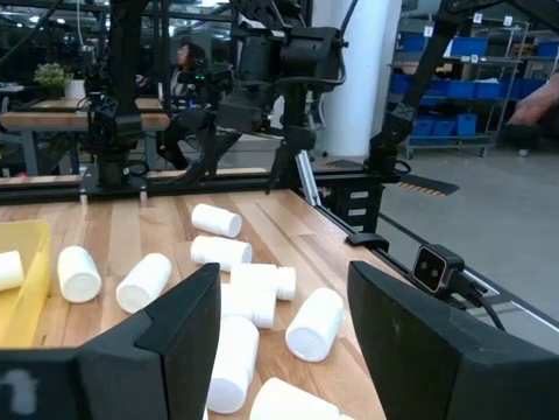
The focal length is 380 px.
**Question:** Would you say pixel (515, 267) lies more than 5.3 m from where the camera is? Write 1 for yes and 0 for no.
**Answer:** 0

**Question:** how far away is pixel (448, 253) from the camera in this shot
**Answer:** The camera is separated from pixel (448, 253) by 0.451 m.

**Question:** When you look at this picture and think about how far things are from the camera, which would you say is nearer, pixel (512, 63) or pixel (72, 327)?
**Answer:** Of pixel (512, 63) and pixel (72, 327), nearest the camera position is pixel (72, 327).

**Question:** Looking at this photo, is pixel (476, 30) farther from the camera than pixel (131, 214)? Write 1 for yes and 0 for no.
**Answer:** 1

